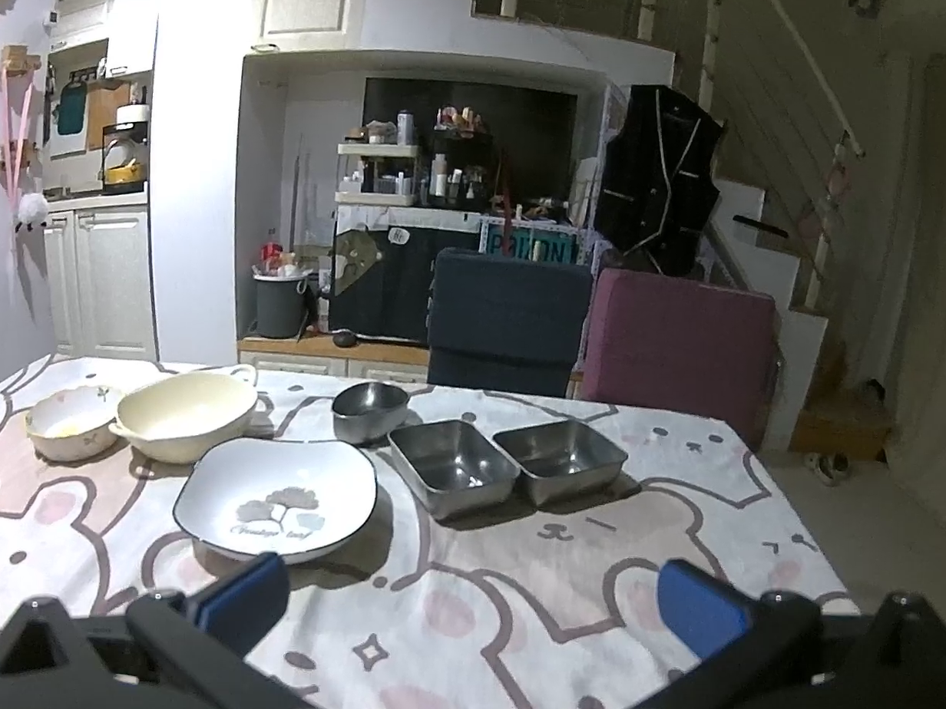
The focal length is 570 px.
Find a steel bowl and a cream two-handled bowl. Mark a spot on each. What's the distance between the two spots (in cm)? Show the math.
Steel bowl: at (369, 412), depth ≈ 66.9 cm
Cream two-handled bowl: at (173, 419), depth ≈ 68.1 cm
Offset in the image plane ≈ 27.4 cm
Depth offset = 68.1 - 66.9 = 1.2 cm
Distance = √(offset in the image plane² + depth offset²) = √(27.4² + 1.2²) = 27.4 cm
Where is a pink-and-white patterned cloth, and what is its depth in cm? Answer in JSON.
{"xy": [519, 610], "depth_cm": 46.8}
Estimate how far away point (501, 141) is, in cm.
235.3
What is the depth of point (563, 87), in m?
2.157
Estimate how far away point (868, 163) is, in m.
2.144
